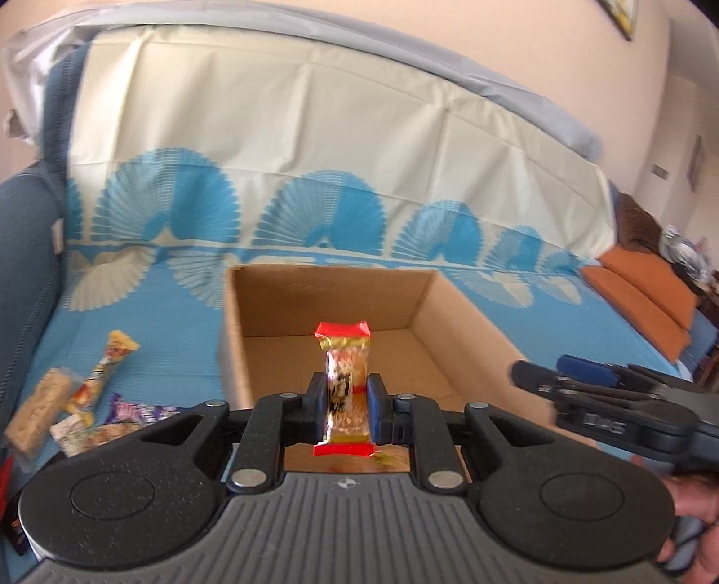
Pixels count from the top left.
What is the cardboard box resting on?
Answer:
A sofa with a blue patterned cover
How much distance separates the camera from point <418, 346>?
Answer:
470 millimeters
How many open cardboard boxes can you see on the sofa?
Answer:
There is one open cardboard box.
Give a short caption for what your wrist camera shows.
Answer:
Gripper holding a snack over a box
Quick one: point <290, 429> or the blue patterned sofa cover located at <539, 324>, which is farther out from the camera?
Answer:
the blue patterned sofa cover located at <539, 324>
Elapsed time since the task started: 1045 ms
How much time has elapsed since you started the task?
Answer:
1045 ms
